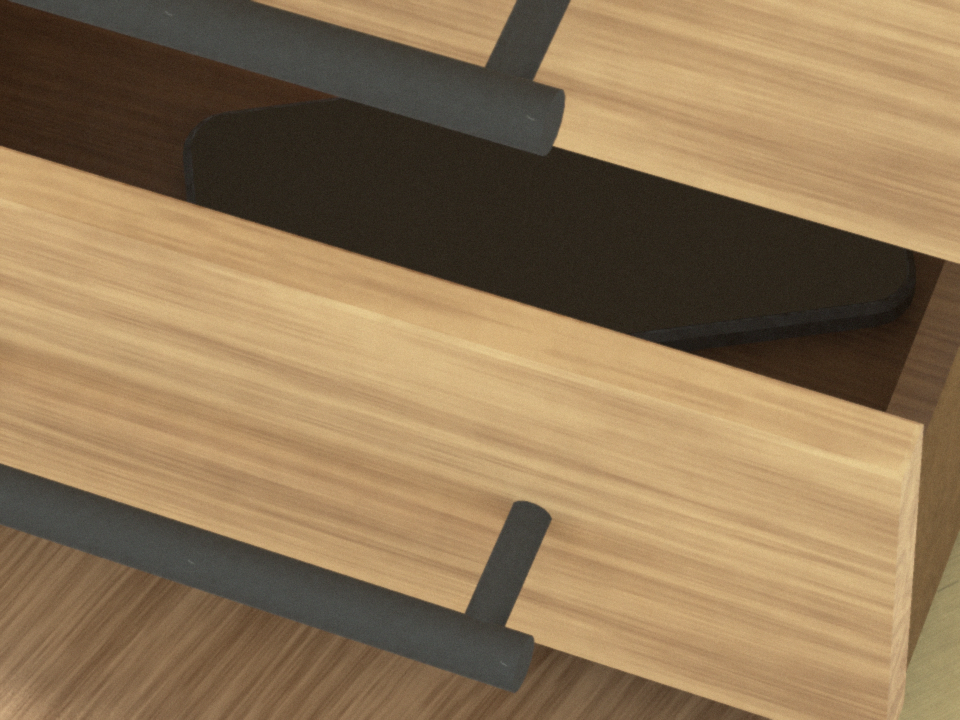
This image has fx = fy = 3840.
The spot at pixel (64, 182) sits 70 cm from the camera.
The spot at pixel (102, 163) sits 83 cm from the camera.
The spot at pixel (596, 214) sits 80 cm from the camera.
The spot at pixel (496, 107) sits 60 cm from the camera.
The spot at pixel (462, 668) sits 70 cm from the camera.
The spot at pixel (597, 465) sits 69 cm from the camera.
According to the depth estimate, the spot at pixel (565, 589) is 74 cm from the camera.
